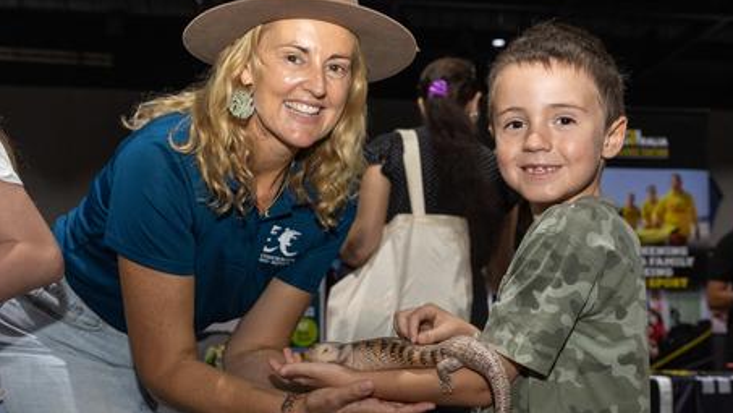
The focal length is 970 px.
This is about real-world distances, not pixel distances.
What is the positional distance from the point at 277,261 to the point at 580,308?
0.86 metres

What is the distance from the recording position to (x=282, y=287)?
240cm

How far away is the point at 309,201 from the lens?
2306mm

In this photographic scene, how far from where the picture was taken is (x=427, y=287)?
3.40 meters

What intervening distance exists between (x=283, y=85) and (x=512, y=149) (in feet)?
1.71

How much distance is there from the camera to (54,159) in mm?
13161

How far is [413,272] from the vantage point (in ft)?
11.2

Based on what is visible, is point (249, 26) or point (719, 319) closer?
point (249, 26)

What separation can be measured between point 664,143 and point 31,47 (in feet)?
27.1

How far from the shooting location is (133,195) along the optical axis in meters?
2.01

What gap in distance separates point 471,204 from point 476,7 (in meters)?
7.85

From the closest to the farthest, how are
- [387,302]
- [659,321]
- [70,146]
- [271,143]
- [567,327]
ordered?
1. [567,327]
2. [271,143]
3. [387,302]
4. [659,321]
5. [70,146]

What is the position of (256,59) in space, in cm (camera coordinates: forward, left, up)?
(214, 24, 33)

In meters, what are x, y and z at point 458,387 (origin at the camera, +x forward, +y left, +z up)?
(1.67, -0.16, -0.31)

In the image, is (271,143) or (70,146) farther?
(70,146)

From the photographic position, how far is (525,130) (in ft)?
6.15

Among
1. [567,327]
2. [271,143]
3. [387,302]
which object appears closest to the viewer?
[567,327]

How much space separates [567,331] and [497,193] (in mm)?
1875

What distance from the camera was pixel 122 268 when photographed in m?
2.02

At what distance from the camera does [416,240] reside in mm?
3434

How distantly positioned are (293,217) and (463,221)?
1.31 metres

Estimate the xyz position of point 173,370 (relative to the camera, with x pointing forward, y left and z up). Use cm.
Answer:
(203, 40, -34)

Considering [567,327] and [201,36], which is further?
[201,36]
